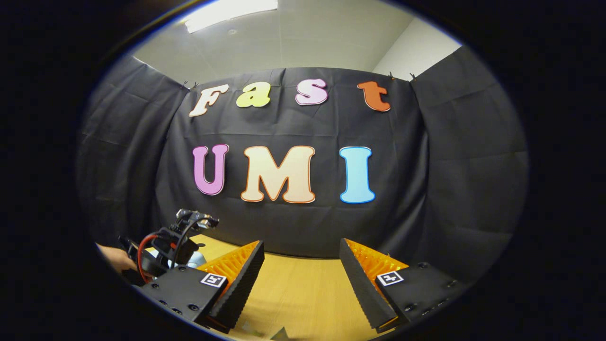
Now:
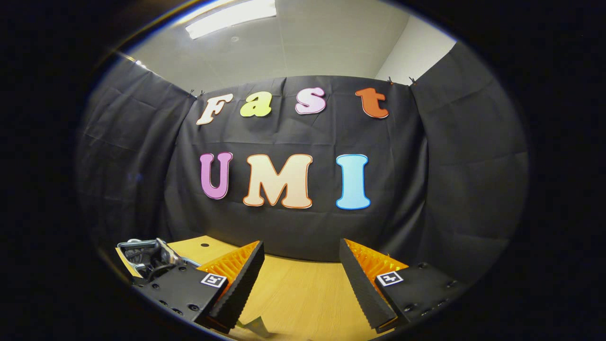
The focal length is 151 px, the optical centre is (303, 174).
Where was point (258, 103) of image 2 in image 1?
[255, 93]
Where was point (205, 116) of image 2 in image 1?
[198, 108]
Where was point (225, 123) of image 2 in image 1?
[220, 114]
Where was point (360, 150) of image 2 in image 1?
[363, 142]
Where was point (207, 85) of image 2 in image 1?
[201, 77]
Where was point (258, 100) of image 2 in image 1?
[256, 90]
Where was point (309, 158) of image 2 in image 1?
[311, 150]
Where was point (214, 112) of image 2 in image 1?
[208, 104]
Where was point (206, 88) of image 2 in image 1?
[200, 79]
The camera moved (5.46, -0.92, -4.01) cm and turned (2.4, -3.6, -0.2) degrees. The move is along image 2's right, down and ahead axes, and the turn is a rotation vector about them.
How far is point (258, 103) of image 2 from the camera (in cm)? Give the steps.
In image 1: (255, 93)
Lens distortion: too large to triangulate
Estimated depth ≈ 88.1 cm
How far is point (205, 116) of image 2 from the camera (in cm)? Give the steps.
In image 1: (198, 108)
Lens distortion: too large to triangulate
Estimated depth ≈ 92.8 cm
